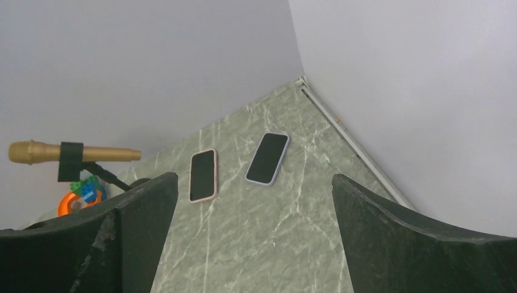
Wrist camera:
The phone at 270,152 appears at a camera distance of 687 mm.
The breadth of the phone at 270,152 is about 76 mm.
